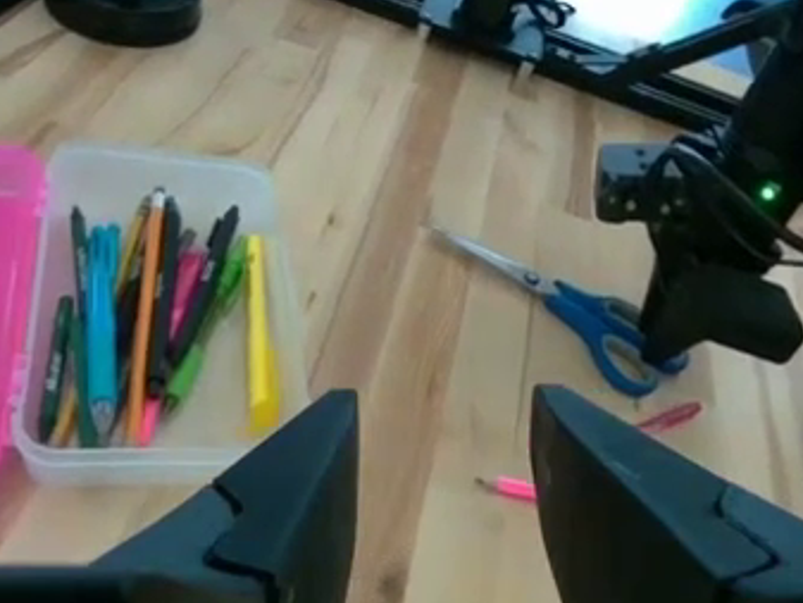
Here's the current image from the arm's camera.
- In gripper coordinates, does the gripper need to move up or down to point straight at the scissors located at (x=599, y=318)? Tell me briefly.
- It's down.
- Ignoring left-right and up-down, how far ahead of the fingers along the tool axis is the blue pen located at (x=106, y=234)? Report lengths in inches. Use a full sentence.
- Depth-wise, along the approach, the blue pen located at (x=106, y=234) lies in front of the fingers by 12.8 in.
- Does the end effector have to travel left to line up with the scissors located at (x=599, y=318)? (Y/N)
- N
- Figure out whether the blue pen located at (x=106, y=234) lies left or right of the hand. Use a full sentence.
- For alignment with the blue pen located at (x=106, y=234), the direction of travel is left.
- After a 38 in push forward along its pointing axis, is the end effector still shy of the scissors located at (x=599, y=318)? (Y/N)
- N
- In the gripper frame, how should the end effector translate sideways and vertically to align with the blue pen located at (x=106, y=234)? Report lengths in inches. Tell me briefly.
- You'd move 6.5 in left and 2.5 in down.
